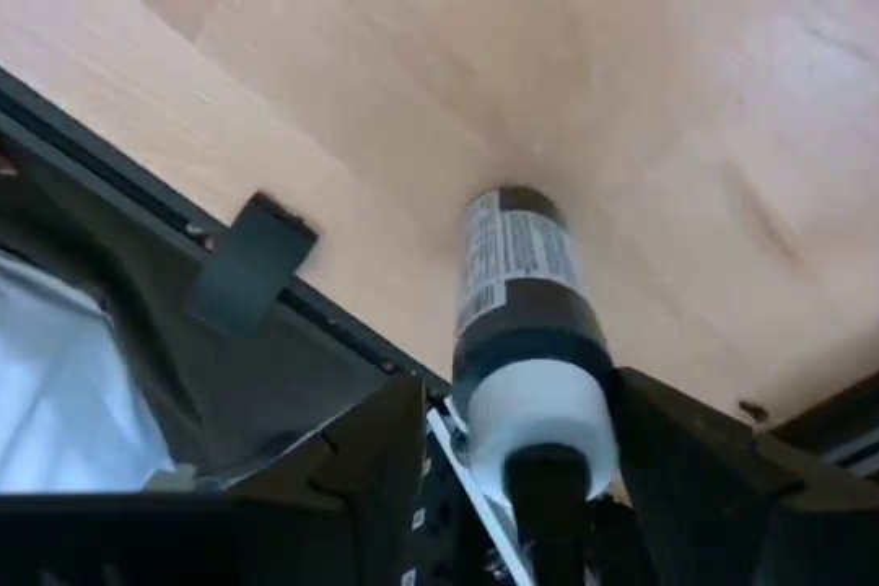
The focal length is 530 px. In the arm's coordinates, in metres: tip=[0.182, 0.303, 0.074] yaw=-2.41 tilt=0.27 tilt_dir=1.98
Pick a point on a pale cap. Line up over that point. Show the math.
Pale cap: pixel (544, 411)
Going straight down, the gripper lands at: (518, 384)
Offset right in the picture: about 0.004 m
Offset up in the picture: about 0.013 m (measured parallel to the ground, though from here the point appears below the landing spot)
Picture right, in the arm's axes = (cos(yaw), sin(yaw)) = (cos(-2.41), sin(-2.41)) = (-0.744, -0.668)
Picture up, in the arm's axes = (-sin(yaw), cos(yaw)) = (0.668, -0.744)
Move = offset right * picture right + offset up * picture up = 0.004 * (-0.744, -0.668) + 0.013 * (0.668, -0.744) = (0.006, -0.012) m
Target = tip + move = (0.182, 0.303) + (0.006, -0.012) = (0.188, 0.291) m
Length of the move = sqrt(0.006^2 + (-0.012)^2) = 0.013 m
Lined up before moving (within 0.02 m)? 0.013 < 0.02, so yes
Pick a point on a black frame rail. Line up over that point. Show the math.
Black frame rail: pixel (83, 147)
Going straight down, the gripper lands at: (518, 384)
Offset right in the picture: about -0.145 m
Offset up in the picture: about 0.018 m
Picture right, in the arm's axes = (cos(yaw), sin(yaw)) = (cos(-2.41), sin(-2.41)) = (-0.744, -0.668)
Picture up, in the arm's axes = (-sin(yaw), cos(yaw)) = (0.668, -0.744)
Move = offset right * picture right + offset up * picture up = -0.145 * (-0.744, -0.668) + 0.018 * (0.668, -0.744) = (0.120, 0.083) m
Target = tip + move = (0.182, 0.303) + (0.120, 0.083) = (0.302, 0.386) m
Length of the move = sqrt(0.120^2 + 0.083^2) = 0.146 m
Lined up before moving (within 0.02 m)? 0.146 >= 0.02, so no
